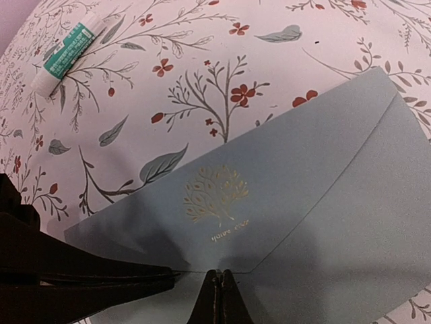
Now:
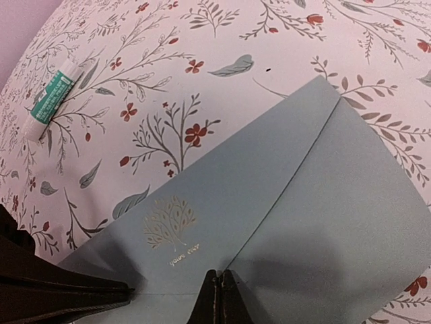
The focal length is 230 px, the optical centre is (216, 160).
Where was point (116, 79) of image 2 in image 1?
[146, 35]
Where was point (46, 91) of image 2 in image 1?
[64, 43]
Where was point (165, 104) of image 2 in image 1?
[207, 62]
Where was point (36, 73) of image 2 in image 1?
[47, 30]
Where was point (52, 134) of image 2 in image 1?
[66, 90]
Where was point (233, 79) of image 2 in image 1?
[281, 46]
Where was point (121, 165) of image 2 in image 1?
[153, 121]
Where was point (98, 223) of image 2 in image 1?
[121, 184]
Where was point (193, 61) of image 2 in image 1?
[237, 23]
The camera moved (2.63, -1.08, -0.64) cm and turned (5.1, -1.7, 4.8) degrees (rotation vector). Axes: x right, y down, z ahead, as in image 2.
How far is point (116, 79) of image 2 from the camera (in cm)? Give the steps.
Match in image 1: (146, 35)
Lens distortion: too large to triangulate
Depth ~ 16.7 cm
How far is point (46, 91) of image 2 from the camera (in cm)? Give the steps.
Match in image 1: (64, 43)
Lens distortion: too large to triangulate
Depth ~ 17.1 cm
